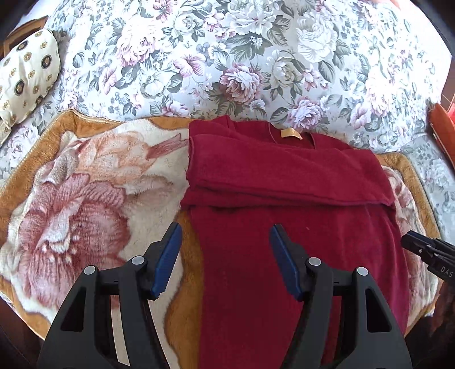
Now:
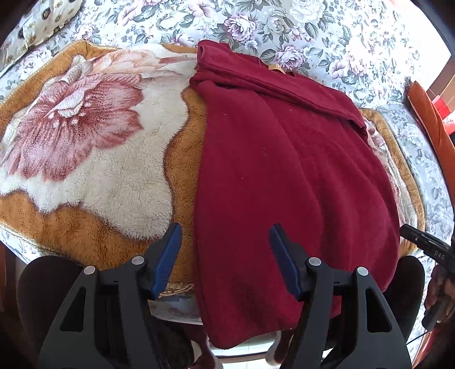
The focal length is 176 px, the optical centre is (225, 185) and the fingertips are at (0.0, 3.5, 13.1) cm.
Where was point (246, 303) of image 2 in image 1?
out of view
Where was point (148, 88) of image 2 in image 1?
[134, 217]
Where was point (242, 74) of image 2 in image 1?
[247, 187]
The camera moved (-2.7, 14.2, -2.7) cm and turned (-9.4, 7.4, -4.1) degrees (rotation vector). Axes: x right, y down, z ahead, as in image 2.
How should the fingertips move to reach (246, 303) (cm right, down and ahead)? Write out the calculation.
Same point in image 1: out of view, so can't triangulate
Estimated depth ≈ 11.9 cm
Right of the camera ≈ 1.7 cm
Down from the camera ≈ 9.6 cm
From the fingertips = (right, down, depth) − fingertips = (1.7, 9.6, 11.9) − (0.0, 3.5, 13.1) = (1.7, 6.1, -1.2) cm
If I closed now, would that point be between the fingertips? no
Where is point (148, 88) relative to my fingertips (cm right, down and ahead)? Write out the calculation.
Same point in image 1: (134, 217)
Lens distortion: too large to triangulate
Estimated depth ≈ 21.1 cm
Right of the camera ≈ -11.3 cm
Down from the camera ≈ -14.3 cm
From the fingertips = (right, down, depth) − fingertips = (-11.3, -14.3, 21.1) − (0.0, 3.5, 13.1) = (-11.3, -17.8, 8.0) cm
If I closed now, would that point be between the fingertips? no
